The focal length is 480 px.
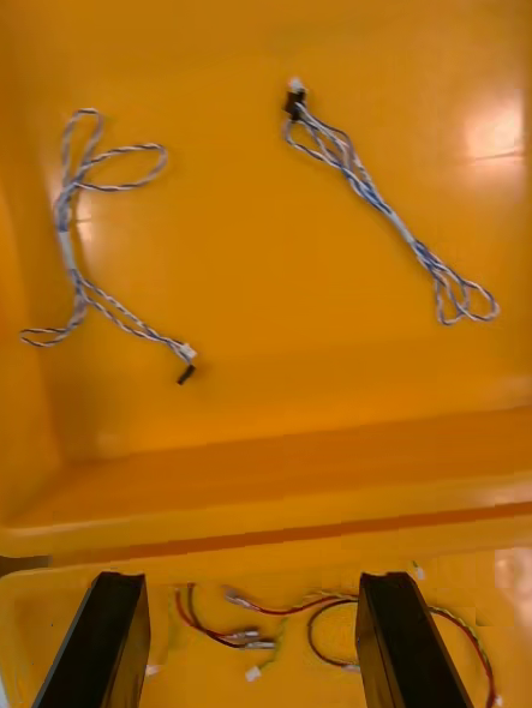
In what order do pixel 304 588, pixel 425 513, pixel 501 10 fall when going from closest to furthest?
pixel 425 513
pixel 501 10
pixel 304 588

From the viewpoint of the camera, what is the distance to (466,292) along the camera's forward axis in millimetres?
247

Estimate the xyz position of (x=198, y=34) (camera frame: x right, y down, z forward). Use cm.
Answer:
(-3.3, -15.5, 22.8)

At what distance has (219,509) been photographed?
0.205 metres

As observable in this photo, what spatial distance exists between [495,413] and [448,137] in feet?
0.476

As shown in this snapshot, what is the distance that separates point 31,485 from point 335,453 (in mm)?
156

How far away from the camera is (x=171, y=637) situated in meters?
0.292

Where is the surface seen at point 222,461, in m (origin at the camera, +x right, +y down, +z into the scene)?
(-0.023, 0.056, 0.248)

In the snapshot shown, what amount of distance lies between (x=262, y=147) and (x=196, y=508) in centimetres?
17.6

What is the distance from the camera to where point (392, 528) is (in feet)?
0.679

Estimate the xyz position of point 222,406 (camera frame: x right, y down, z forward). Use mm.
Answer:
(-24, 29, 262)

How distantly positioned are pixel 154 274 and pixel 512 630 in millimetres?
298

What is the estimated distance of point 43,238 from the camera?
0.807ft

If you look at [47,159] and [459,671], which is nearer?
[47,159]

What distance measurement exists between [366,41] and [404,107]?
0.035 m

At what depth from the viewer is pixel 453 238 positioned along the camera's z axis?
243 millimetres

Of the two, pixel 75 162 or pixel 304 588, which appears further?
pixel 304 588

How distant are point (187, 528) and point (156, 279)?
0.126 metres

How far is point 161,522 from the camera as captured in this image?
20.7cm

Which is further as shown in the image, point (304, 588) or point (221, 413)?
point (304, 588)

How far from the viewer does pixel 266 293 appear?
0.820 feet

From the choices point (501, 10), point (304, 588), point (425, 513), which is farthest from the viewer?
point (304, 588)

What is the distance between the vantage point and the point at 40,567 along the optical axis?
0.219 metres
